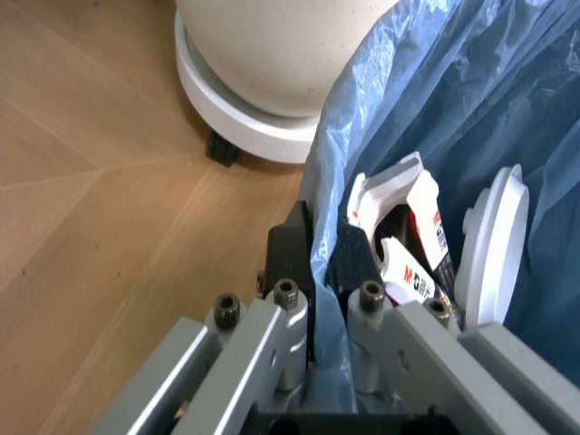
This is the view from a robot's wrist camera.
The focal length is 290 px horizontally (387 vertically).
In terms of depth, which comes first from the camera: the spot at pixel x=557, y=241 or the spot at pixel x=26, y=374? the spot at pixel x=557, y=241
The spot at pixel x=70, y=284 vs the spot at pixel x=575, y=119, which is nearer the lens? the spot at pixel x=575, y=119
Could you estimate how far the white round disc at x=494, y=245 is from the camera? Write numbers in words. one hundred seventy-one millimetres
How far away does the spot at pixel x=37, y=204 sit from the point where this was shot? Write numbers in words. four hundred forty-three millimetres
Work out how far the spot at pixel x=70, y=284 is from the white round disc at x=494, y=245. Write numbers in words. four hundred ninety-three millimetres
